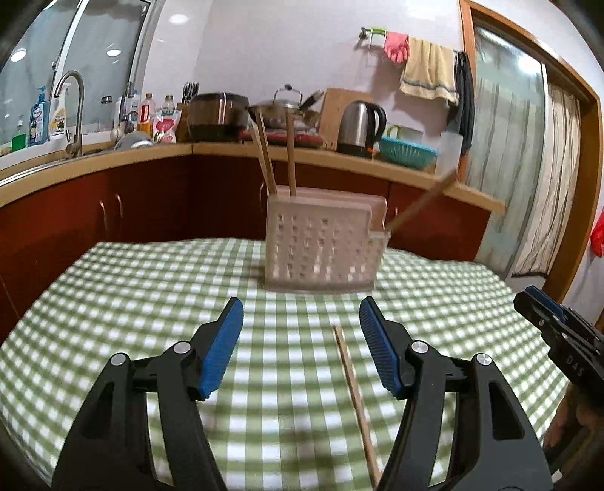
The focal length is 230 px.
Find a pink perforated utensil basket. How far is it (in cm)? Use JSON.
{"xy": [325, 239], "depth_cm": 30.8}
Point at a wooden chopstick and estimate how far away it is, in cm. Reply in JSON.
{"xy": [267, 169], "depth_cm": 26.3}
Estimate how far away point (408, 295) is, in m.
0.37
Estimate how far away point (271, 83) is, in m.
1.09
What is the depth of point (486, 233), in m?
1.27
